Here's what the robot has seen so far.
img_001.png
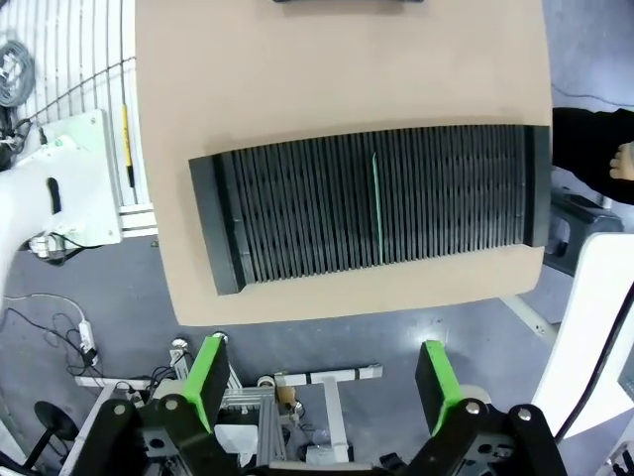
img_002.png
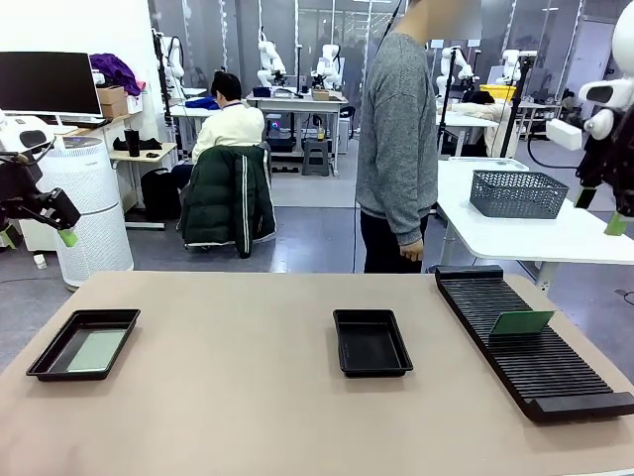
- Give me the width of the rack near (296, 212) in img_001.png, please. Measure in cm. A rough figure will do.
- 18cm.
